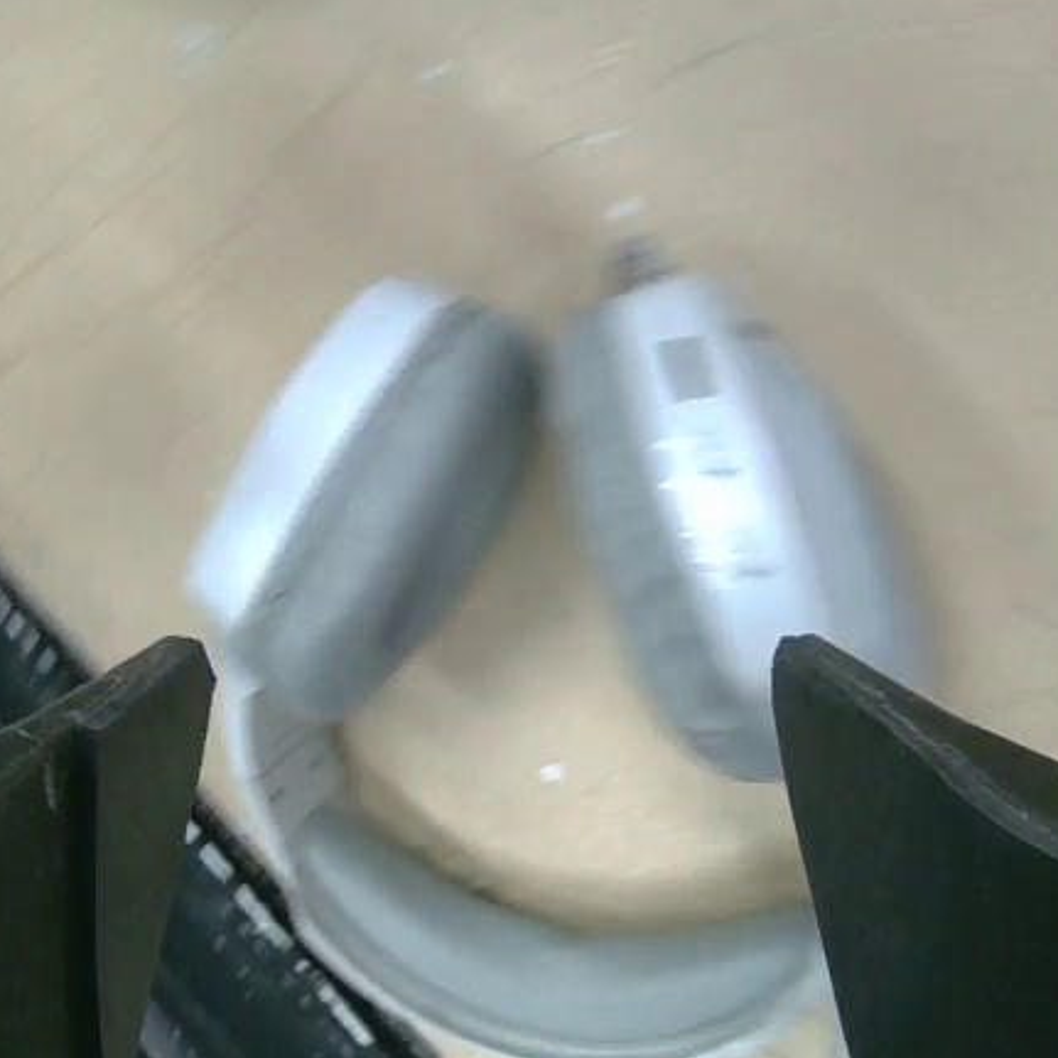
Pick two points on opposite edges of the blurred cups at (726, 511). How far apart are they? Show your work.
Physical span: about 5.9 cm
Edges: (599, 565), (857, 457)
Apparent span = sqrt((857 - 599)^2 + (565 - 457)^2) = 280 px
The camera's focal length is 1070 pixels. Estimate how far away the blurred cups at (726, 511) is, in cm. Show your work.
Distance = focal length * physical span / apparent span = 1070 * 5.9 / 280 = 22.5 cm
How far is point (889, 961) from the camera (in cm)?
10.5
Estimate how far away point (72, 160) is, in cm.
35.6
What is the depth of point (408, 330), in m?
0.239
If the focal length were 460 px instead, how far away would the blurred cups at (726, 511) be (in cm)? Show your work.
Distance = focal length * physical span / apparent span = 460 * 5.9 / 280 = 9.7 cm
